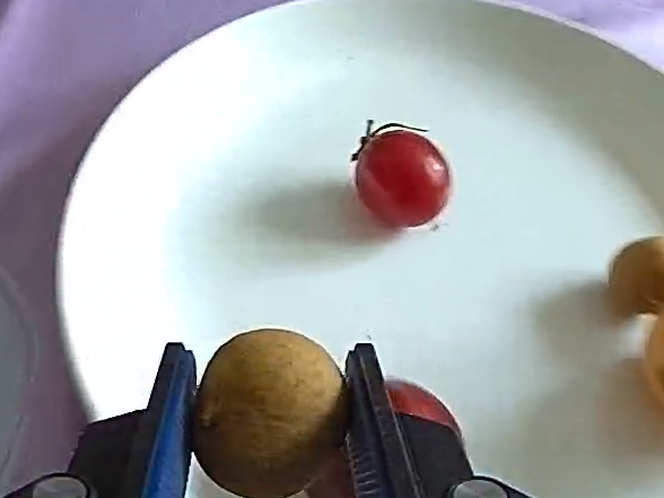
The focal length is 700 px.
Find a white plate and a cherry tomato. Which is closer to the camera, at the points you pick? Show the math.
White plate: pixel (658, 87), depth ≈ 26.1 cm
Cherry tomato: pixel (401, 177), depth ≈ 22.2 cm
Comparison: 22.2 < 26.1
Answer: cherry tomato
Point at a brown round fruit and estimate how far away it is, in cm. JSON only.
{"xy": [269, 415], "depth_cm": 10.2}
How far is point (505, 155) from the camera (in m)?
0.263
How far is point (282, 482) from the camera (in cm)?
10.3
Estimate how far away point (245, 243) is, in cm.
23.1
